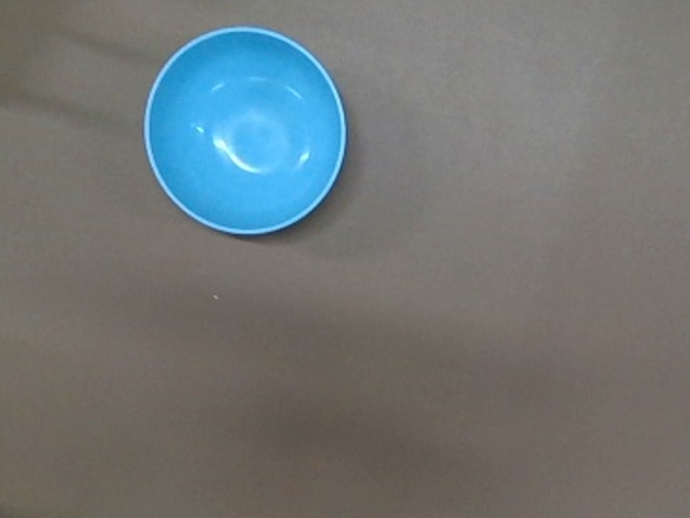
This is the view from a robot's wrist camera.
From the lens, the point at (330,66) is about 53.3 centimetres away.
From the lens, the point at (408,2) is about 52.4 centimetres away.
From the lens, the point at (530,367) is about 54.2 centimetres away.
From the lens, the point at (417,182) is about 53.6 centimetres away.
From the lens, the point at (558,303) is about 53.6 centimetres away.
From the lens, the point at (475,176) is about 53.2 centimetres away.
